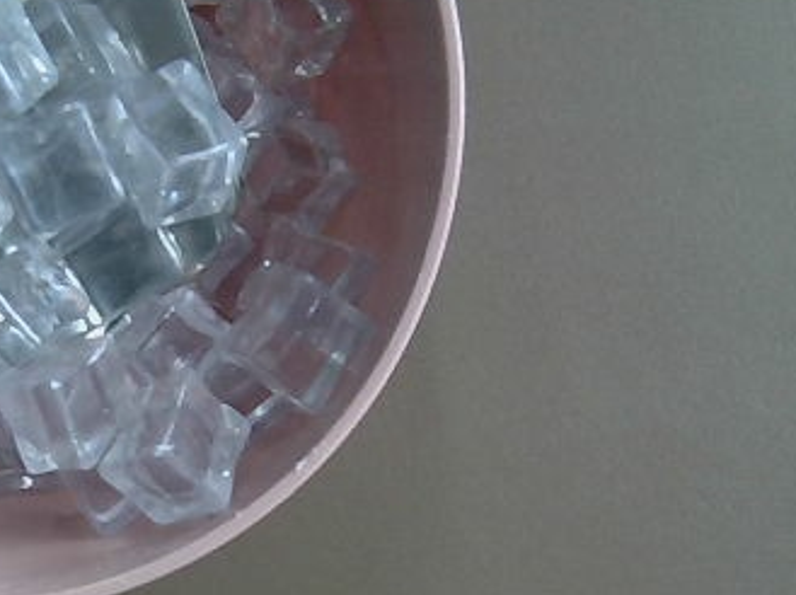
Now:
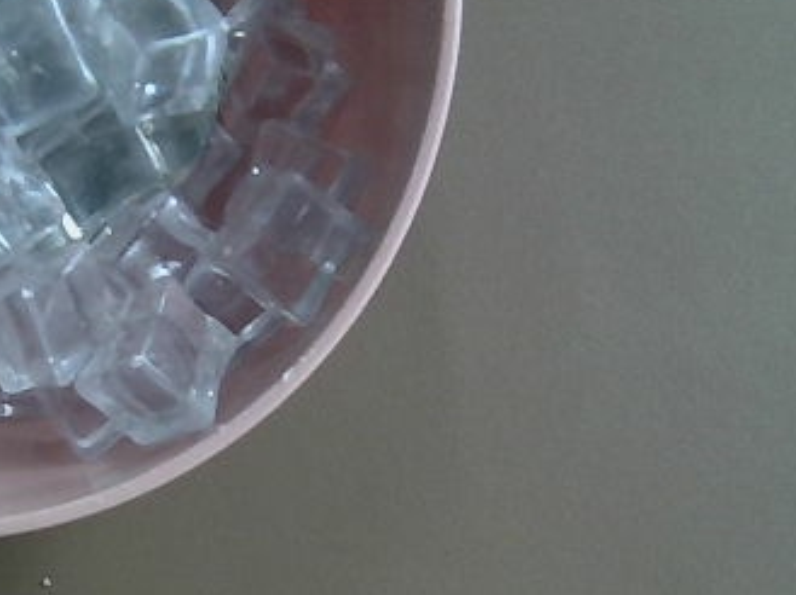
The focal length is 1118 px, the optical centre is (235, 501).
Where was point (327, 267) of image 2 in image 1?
[336, 358]
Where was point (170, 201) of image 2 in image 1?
[188, 295]
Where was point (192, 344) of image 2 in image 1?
[208, 429]
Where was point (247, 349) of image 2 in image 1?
[259, 431]
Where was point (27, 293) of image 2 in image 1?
[56, 384]
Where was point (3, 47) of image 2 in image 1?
[37, 158]
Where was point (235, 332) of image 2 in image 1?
[247, 415]
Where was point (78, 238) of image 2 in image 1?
[100, 326]
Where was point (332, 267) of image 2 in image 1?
[341, 358]
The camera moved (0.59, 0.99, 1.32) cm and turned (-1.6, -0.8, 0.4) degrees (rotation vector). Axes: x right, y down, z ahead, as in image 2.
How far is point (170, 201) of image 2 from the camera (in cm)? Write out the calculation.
Match in image 1: (188, 295)
Lens distortion: small
With the camera's turn undone = (188, 295) rotated by (1.6, 0.8, -0.4) degrees = (202, 263)
Shift in y = 263 - 201 = 62 px
Pixels from centre = 263 - 501 = -238 px
Depth = (focal length * move down - pixels from centre * move ahead) / shift = (1118 * 0.99 - (-238) * 1.32) / 62 = (1106.82 - (-314.16)) / 62 = 1420.98 / 62 = 22.9 cm
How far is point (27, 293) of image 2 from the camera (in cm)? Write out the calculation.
Match in image 1: (56, 384)
Lens distortion: small
With the camera's turn undone = (56, 384) rotated by (1.6, 0.8, -0.4) degrees = (70, 354)
Shift in y = 354 - 293 = 61 px
Pixels from centre = 354 - 501 = -147 px
Depth = (focal length * move down - pixels from centre * move ahead) / shift = (1118 * 0.99 - (-147) * 1.32) / 61 = (1106.82 - (-194.04)) / 61 = 1300.86 / 61 = 21.3 cm
